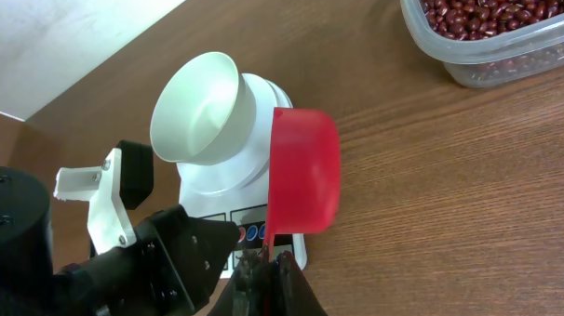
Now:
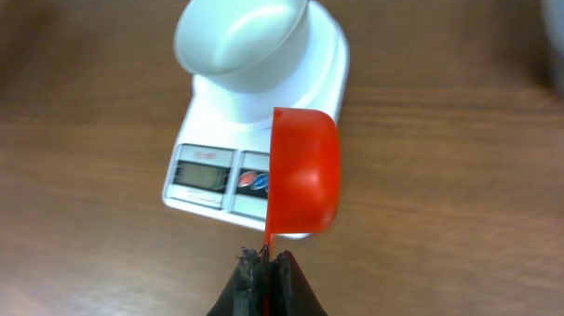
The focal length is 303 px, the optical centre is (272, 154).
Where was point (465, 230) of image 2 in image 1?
[430, 218]
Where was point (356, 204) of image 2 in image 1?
[337, 226]
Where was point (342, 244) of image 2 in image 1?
[335, 266]
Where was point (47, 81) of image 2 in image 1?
[58, 206]
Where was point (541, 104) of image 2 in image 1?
[450, 95]
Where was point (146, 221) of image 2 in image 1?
hidden
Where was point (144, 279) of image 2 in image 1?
out of view
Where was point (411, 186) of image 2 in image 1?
[375, 195]
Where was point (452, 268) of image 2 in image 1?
[430, 254]
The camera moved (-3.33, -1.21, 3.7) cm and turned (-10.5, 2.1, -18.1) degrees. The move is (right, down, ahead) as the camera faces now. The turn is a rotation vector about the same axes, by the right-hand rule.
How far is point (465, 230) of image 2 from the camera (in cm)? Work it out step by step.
Match in image 1: (430, 218)
Lens distortion: small
With the camera's turn undone = (430, 218) rotated by (10.5, -2.1, 18.1) degrees = (393, 203)
Shift in x = 393 - 465 = -72 px
Pixels from centre = 393 - 272 = 121 px
Depth = (focal length · move right - pixels from centre · move ahead) / shift = (303 · (-3.33) - 121 · 3.7) / (-72) = (-1008.99 - 447.7) / (-72) = -1456.69 / (-72) = 20.2 cm
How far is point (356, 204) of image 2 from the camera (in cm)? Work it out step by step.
Match in image 1: (337, 226)
Lens distortion: small
With the camera's turn undone = (337, 226) rotated by (10.5, -2.1, 18.1) degrees = (308, 184)
Shift in x = 308 - 356 = -48 px
Pixels from centre = 308 - 272 = 36 px
Depth = (focal length · move right - pixels from centre · move ahead) / shift = (303 · (-3.33) - 36 · 3.7) / (-48) = (-1008.99 - 133.2) / (-48) = -1142.19 / (-48) = 23.8 cm
